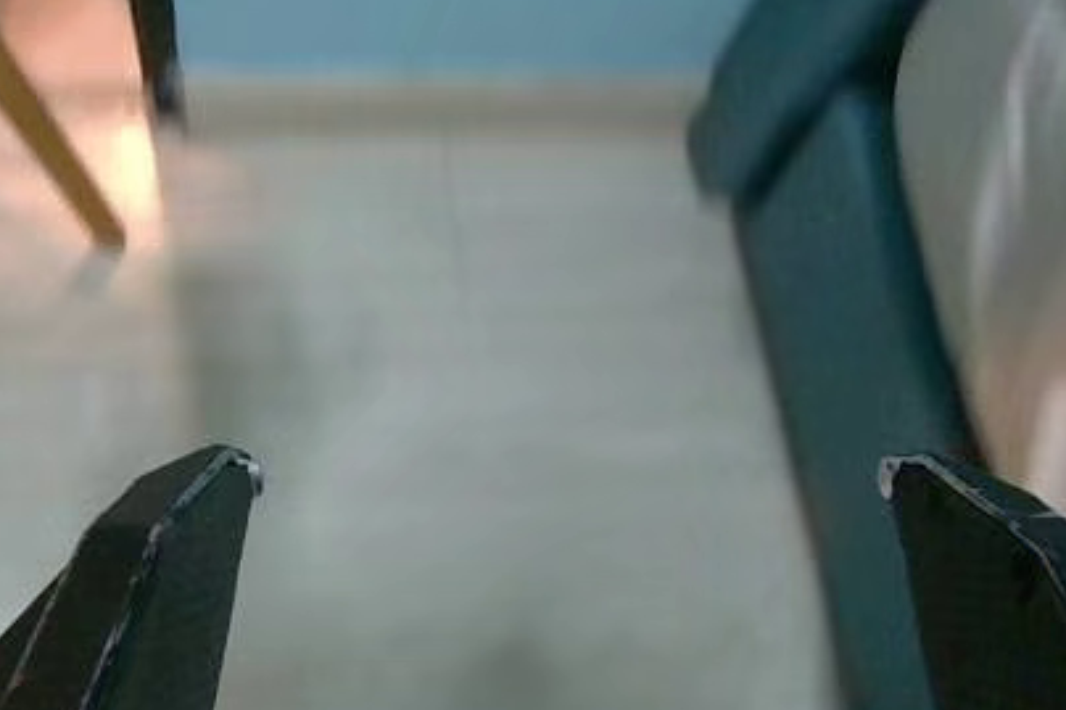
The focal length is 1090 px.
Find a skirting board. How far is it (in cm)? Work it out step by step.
Pixel: (222, 104)
Opposite edges: (188, 104), (697, 104)
Size in the image = 697 - 188 = 509 px
Actual size ≈ 45.5 cm
Depth = focal length · actual size / size in the image = 1090 · 45.5 / 509 = 97.4 cm
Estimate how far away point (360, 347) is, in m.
0.89
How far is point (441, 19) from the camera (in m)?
0.87
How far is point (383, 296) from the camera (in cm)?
91.8
